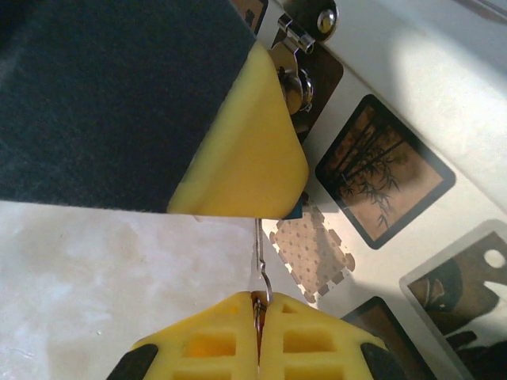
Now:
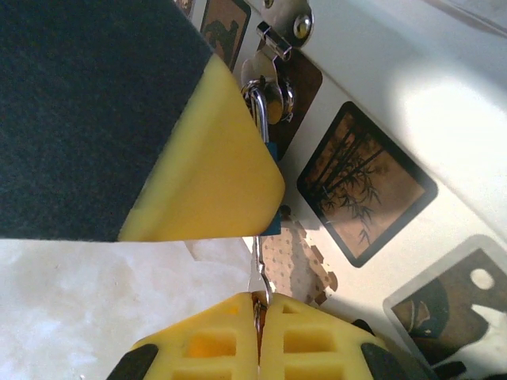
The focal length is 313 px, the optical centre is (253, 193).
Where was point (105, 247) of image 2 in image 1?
[111, 213]
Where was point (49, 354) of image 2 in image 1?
[64, 314]
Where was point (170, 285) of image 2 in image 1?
[176, 245]
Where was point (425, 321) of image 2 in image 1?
moved
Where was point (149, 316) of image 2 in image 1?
[158, 274]
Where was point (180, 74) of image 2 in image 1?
moved
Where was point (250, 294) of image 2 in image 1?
on the gripper
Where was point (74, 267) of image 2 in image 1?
[80, 235]
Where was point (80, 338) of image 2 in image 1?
[92, 298]
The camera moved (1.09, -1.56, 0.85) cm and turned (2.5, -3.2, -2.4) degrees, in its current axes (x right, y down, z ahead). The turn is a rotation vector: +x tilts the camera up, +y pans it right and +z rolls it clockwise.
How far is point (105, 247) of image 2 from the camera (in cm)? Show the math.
Match in image 1: (111, 213)
Lens distortion: small
Without the rotation = (111, 213) rotated by (-2.5, 3.2, 2.4) degrees = (130, 221)
Disparity in y = 221 - 247 = -26 px
Pixels from centre = 221 - 193 = 28 px
Depth = (focal length · move down - pixels from centre · move ahead) / disparity = (313 · (-1.56) - 28 · 0.85) / (-26) = (-488.28 - 23.8) / (-26) = -512.08 / (-26) = 19.7 cm
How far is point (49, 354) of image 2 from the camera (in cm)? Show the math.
Match in image 1: (64, 314)
Lens distortion: small
Without the rotation = (64, 314) rotated by (-2.5, 3.2, 2.4) degrees = (79, 318)
Disparity in y = 318 - 354 = -36 px
Pixels from centre = 318 - 193 = 125 px
Depth = (focal length · move down - pixels from centre · move ahead) / disparity = (313 · (-1.56) - 125 · 0.85) / (-36) = (-488.28 - 106.25) / (-36) = -594.53 / (-36) = 16.5 cm
